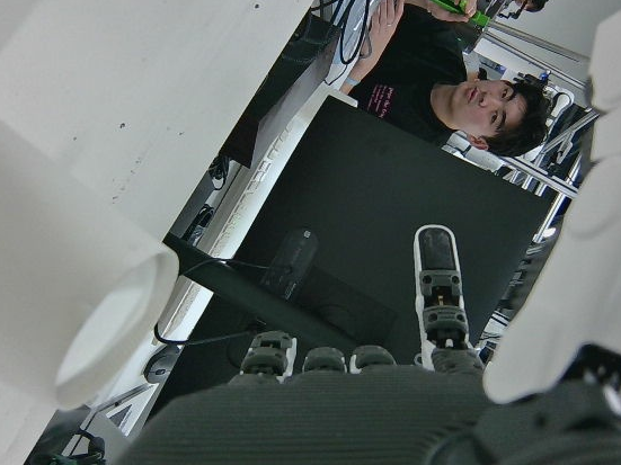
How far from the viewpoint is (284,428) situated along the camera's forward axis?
8.4 centimetres

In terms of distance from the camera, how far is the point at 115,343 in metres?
0.166

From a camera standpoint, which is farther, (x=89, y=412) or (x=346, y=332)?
(x=89, y=412)

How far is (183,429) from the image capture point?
85 mm

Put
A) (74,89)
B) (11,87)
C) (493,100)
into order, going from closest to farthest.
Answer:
(11,87)
(74,89)
(493,100)

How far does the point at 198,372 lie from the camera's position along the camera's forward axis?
0.666 m

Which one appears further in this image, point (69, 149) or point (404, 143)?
point (404, 143)

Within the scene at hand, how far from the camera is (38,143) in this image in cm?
26.2

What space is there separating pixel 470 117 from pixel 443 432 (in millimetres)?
1338

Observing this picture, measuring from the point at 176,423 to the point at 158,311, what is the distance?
0.351 ft

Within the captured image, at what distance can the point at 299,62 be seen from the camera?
2.015 ft

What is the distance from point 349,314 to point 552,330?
564mm

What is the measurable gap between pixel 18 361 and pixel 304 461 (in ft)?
0.305

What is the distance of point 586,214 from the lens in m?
0.079

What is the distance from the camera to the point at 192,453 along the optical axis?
0.270ft

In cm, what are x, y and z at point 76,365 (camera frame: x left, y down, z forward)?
(6.3, 3.6, 14.4)

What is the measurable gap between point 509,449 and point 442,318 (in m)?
0.124

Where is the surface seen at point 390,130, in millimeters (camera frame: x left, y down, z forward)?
(-101, -130, 658)

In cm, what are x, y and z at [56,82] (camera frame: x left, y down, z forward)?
(12.0, -7.1, 25.1)

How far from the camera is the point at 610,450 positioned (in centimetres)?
6.3

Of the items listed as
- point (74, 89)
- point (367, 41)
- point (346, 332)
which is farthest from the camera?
point (367, 41)

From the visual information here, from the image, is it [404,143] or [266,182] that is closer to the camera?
[404,143]

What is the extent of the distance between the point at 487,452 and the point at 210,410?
4.4 cm
